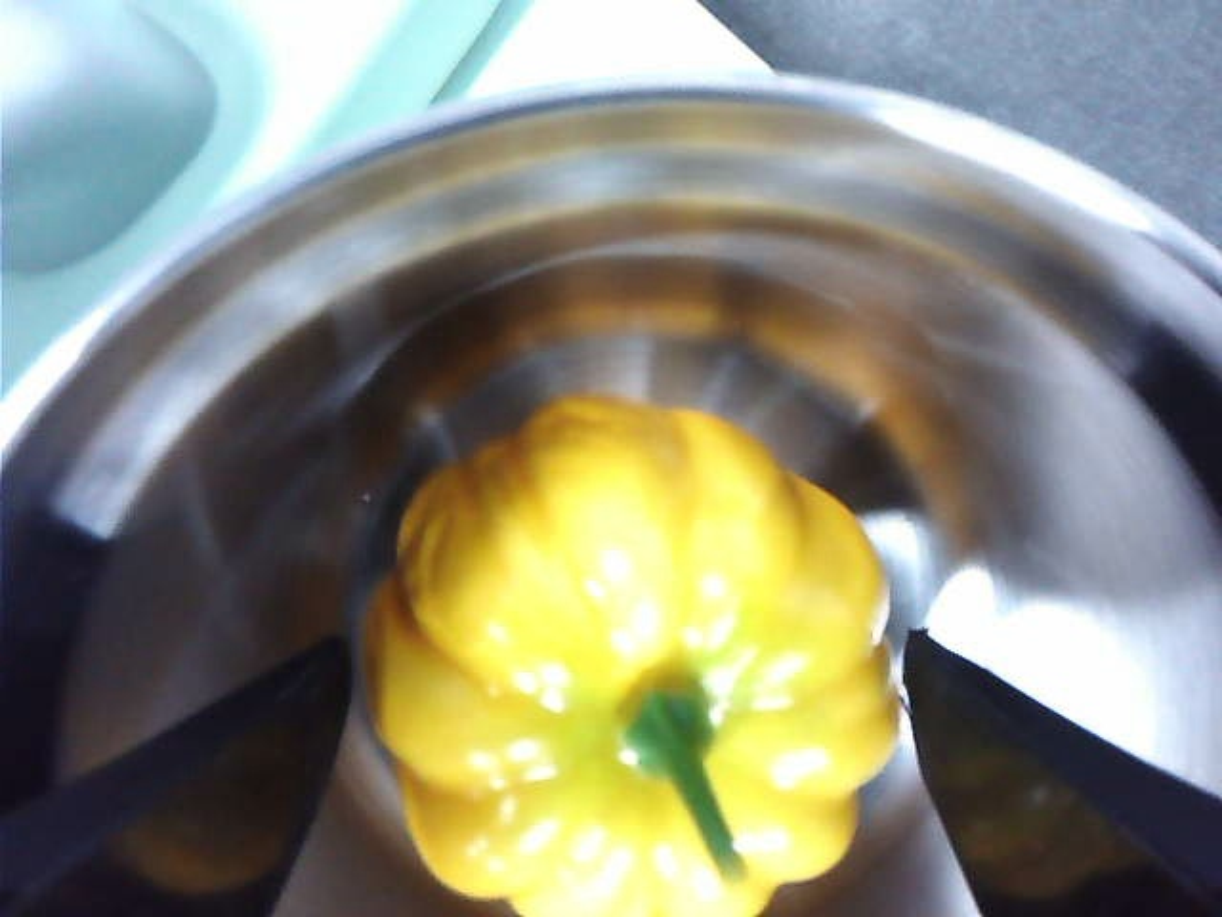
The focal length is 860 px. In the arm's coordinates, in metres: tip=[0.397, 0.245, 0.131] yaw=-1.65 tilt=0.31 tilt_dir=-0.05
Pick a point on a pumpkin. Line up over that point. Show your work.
Pumpkin: at (634, 742)
Spot straight below the gripper: (633, 662)
Offset right in the image: about 0.000 m
Offset up in the image: about -0.005 m
Image right, in the arm's axes = (cos(yaw), sin(yaw)) = (cos(-1.65), sin(-1.65)) = (-0.079, -0.997)
Image up, in the arm's axes = (-sin(yaw), cos(yaw)) = (0.997, -0.079)
Move = offset right * image right + offset up * image up = 0.000 * (-0.079, -0.997) + (-0.005) * (0.997, -0.079) = (-0.005, 0.000) m
New position = tip + move = (0.397, 0.245) + (-0.005, 0.000) = (0.392, 0.245) m
Distance to move = sqrt((-0.005)^2 + 0.000^2) = 0.005 m
Already lined up (within 0.02 m)? 0.005 < 0.02, so yes
